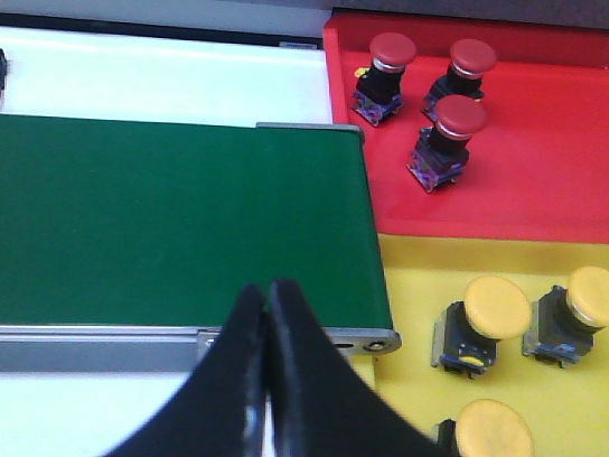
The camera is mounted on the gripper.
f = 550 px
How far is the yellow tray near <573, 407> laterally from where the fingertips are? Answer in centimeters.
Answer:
right 19.3 centimeters
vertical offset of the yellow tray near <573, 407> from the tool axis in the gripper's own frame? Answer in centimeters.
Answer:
down 19.3 centimeters
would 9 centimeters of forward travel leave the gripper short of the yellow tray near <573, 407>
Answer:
yep
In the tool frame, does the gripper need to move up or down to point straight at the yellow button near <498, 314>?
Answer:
down
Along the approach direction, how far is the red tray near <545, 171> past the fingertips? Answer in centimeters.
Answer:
35.2 centimeters
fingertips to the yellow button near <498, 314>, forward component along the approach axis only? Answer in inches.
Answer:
6.5 inches
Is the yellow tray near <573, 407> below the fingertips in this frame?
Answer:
yep
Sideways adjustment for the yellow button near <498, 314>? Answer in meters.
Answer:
right 0.125 meters
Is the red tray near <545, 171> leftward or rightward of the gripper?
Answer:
right
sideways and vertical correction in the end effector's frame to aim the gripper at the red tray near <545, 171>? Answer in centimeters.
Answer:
right 23.5 centimeters / down 9.4 centimeters
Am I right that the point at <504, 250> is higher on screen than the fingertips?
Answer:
yep
